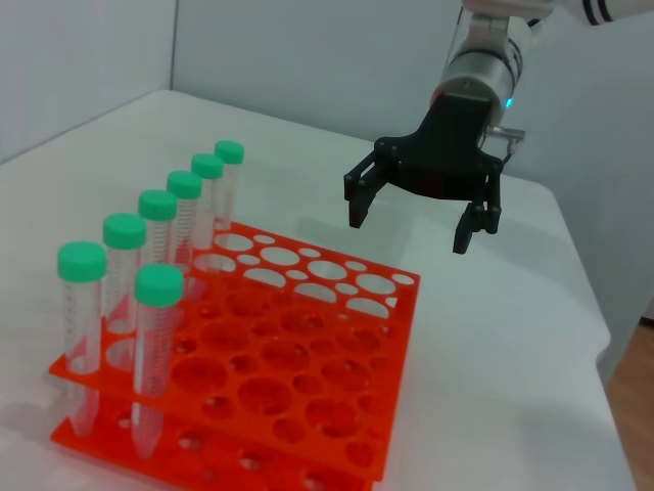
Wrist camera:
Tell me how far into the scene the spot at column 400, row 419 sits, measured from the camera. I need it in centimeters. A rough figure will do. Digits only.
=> 40
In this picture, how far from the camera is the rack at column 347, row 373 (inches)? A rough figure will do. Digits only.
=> 14
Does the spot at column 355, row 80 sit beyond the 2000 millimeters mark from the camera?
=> no
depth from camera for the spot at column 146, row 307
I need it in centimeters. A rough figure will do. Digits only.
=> 28
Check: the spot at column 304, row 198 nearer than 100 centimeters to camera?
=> yes
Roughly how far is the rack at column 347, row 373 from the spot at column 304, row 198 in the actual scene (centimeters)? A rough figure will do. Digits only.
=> 35
